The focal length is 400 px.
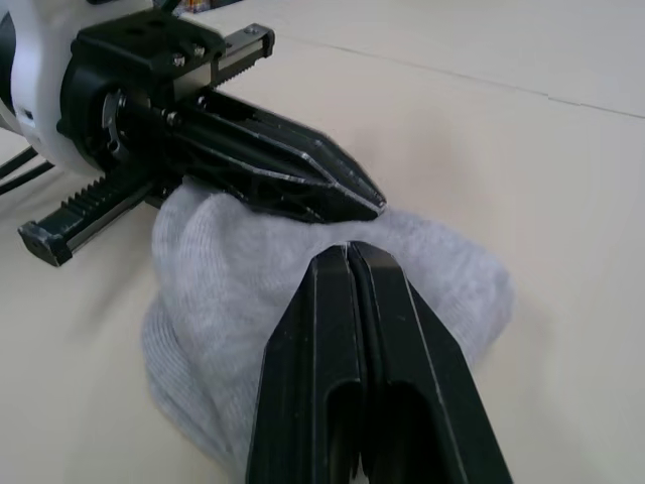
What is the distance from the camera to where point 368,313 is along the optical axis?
0.216ft

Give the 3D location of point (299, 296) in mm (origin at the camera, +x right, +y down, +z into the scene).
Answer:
(-4, 11, 73)

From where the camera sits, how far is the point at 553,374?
0.328ft

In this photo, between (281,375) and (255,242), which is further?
(255,242)

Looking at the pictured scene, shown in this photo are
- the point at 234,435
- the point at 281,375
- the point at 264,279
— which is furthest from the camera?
the point at 264,279

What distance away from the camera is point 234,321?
9.6 centimetres

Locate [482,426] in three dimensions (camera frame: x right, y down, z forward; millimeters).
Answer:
(21, 25, 53)

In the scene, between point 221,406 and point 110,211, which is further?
point 110,211

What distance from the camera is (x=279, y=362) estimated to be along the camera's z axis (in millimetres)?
60

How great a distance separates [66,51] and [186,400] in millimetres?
115

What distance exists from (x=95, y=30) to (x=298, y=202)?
8.4 centimetres

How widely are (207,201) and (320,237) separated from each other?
0.129ft

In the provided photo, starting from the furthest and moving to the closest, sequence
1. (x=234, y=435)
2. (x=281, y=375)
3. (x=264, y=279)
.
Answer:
1. (x=264, y=279)
2. (x=234, y=435)
3. (x=281, y=375)

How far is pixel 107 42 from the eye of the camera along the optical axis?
11.8cm

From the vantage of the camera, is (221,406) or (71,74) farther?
(71,74)

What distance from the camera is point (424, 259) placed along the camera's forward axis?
0.375ft

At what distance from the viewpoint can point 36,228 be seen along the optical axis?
0.359 feet

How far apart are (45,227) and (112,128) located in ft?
0.14

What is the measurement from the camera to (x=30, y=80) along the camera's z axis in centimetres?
12.4

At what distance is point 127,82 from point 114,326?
84mm

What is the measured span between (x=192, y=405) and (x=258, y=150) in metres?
0.08

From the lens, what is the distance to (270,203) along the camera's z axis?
0.432 ft

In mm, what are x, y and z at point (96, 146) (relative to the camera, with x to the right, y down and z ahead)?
(-77, -32, 133)
